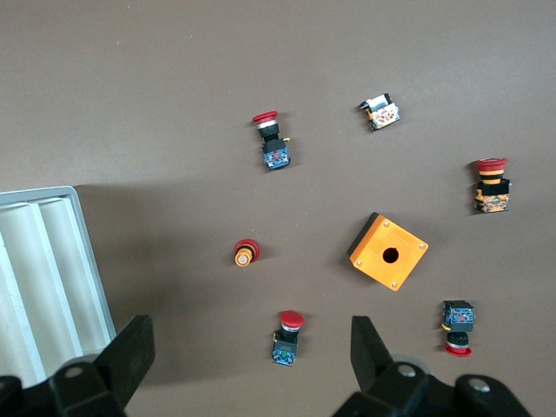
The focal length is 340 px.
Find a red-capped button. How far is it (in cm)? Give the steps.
Location: (290, 317)
Opposite edges: (281, 319), (304, 319)
Apparent size = 304 - 281 = 23 px
Physical size ~ 3.7 cm
Depth = focal length * physical size / apparent size = 340 * 3.7 / 23 = 54.7 cm
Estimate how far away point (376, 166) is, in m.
0.493
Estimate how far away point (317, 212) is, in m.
0.508
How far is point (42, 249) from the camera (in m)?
0.441
